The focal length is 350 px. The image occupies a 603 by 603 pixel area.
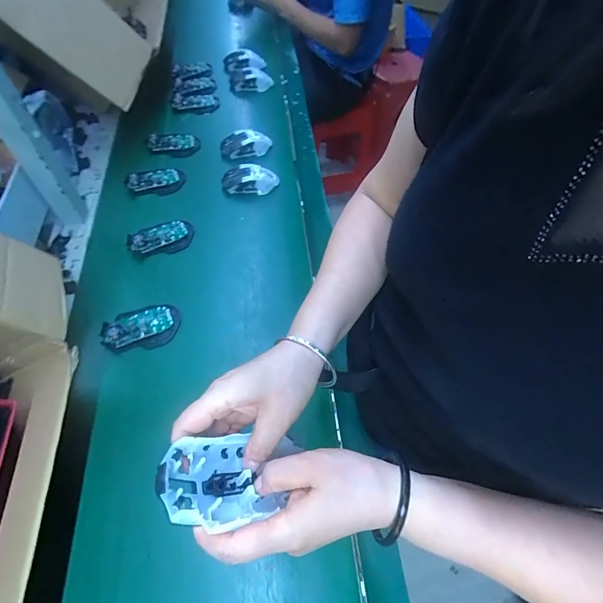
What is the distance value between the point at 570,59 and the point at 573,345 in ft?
0.473

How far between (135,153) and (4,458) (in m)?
0.635

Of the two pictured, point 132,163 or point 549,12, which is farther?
point 132,163

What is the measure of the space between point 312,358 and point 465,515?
5.76 inches

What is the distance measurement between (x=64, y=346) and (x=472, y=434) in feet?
1.424

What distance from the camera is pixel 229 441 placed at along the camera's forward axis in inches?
10.62

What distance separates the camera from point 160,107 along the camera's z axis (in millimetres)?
870

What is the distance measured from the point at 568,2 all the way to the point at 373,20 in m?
1.276

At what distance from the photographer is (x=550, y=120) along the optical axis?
17.3cm

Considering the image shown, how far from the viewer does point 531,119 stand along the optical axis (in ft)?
0.581

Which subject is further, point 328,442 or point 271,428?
point 328,442

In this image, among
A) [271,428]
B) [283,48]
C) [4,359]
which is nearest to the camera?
[271,428]

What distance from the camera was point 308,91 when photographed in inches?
50.51

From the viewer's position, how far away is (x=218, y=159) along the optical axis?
0.788 m

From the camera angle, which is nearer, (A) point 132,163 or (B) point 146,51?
(A) point 132,163

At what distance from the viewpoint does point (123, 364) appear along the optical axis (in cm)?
53.5

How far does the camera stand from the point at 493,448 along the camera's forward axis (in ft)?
0.790

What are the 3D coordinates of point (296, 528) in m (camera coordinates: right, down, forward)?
(-0.003, 0.144, 0.224)

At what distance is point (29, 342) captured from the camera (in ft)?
1.331

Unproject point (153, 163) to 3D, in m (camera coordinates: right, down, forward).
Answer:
(-0.315, -0.295, 0.757)

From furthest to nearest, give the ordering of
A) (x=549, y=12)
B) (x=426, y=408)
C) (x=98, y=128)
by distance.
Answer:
1. (x=98, y=128)
2. (x=426, y=408)
3. (x=549, y=12)

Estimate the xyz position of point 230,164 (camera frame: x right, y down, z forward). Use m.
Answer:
(-0.154, -0.296, 0.766)

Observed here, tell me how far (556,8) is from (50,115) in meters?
0.817
